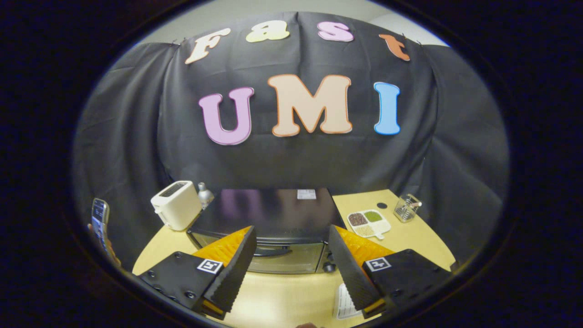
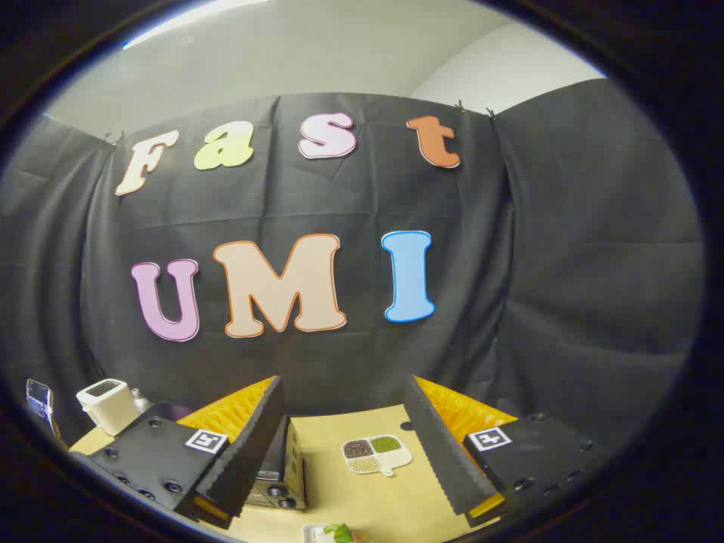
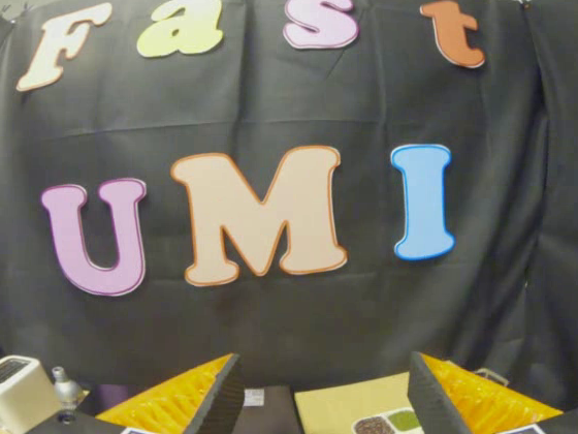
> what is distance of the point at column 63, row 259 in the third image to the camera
0.699 m
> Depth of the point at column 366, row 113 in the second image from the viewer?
0.754 m
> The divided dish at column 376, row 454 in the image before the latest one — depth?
0.441 m
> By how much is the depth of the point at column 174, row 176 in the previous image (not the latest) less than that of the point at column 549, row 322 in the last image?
0.106 m
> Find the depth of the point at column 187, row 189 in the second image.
0.624 m
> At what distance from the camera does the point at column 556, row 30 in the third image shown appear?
0.646 m
